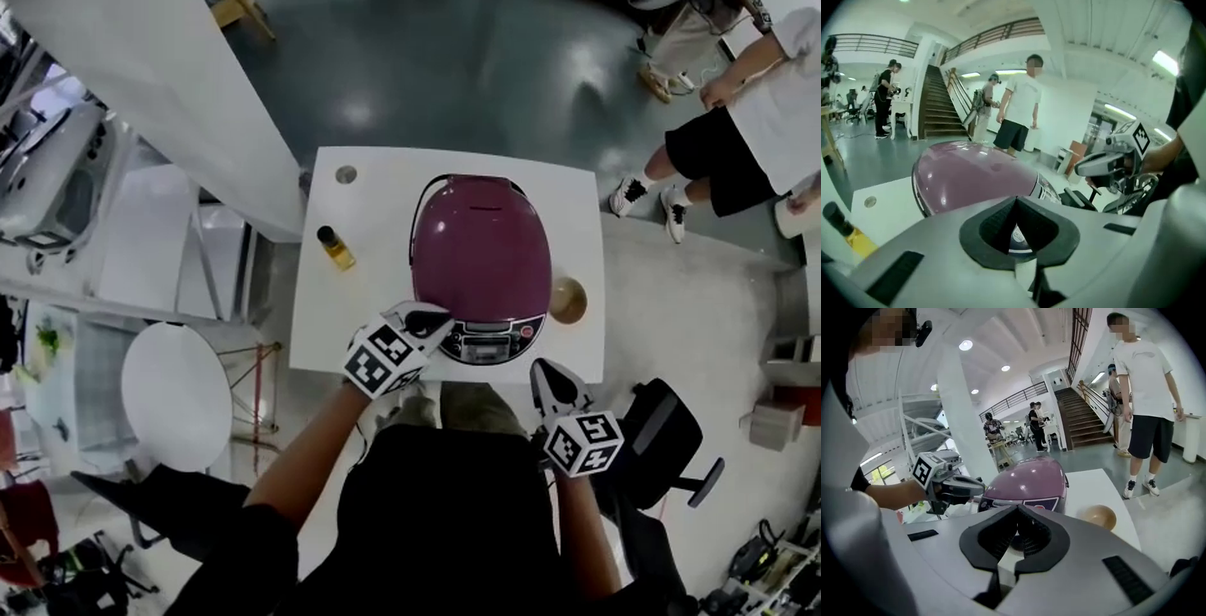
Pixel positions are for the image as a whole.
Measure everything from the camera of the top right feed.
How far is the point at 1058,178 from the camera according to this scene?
7.789 feet

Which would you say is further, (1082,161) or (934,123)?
(934,123)

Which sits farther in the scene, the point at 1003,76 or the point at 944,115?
the point at 1003,76

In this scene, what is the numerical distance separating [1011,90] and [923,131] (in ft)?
6.437

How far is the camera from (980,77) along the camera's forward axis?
3650 mm

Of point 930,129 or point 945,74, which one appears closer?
point 930,129

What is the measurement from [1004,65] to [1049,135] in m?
2.858

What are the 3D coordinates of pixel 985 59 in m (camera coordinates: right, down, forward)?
(-0.868, -2.893, 2.239)

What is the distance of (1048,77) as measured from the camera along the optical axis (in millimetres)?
2499

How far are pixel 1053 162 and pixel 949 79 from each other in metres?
5.062

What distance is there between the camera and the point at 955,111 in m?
2.901

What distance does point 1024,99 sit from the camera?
1.098m

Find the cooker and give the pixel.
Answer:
(973, 175)

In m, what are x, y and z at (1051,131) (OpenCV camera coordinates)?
(1.150, -0.675, 2.851)

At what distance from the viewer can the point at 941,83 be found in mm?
2982

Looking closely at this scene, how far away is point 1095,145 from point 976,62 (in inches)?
252.07

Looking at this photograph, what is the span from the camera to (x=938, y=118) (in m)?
2.250

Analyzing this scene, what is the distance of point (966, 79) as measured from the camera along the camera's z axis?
406.0cm
